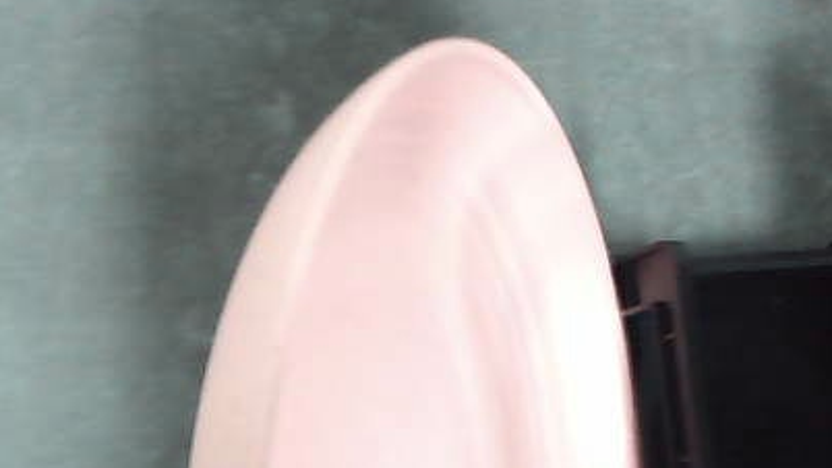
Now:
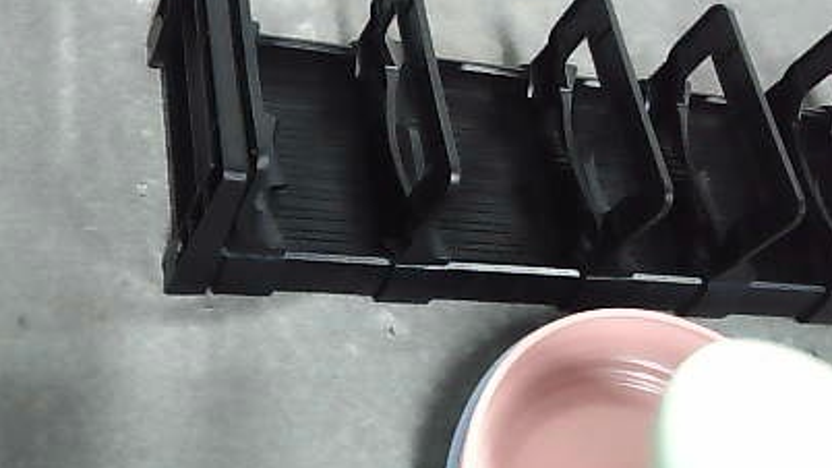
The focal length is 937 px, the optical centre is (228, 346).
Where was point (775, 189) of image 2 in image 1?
out of view
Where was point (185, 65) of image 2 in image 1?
hidden
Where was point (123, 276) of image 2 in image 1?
out of view
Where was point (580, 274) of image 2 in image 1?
out of view
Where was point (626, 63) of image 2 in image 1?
out of view
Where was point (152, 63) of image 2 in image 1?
hidden
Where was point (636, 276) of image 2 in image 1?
out of view
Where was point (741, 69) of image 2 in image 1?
out of view
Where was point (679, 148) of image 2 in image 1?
out of view
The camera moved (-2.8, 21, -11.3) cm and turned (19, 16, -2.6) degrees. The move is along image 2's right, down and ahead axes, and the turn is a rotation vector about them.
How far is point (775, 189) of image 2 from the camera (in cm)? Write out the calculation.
Same point in image 1: out of view, so can't triangulate
Estimated depth ≈ 37.3 cm
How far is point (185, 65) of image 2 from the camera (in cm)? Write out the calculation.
Same point in image 1: hidden, so can't triangulate
Estimated depth ≈ 35.1 cm
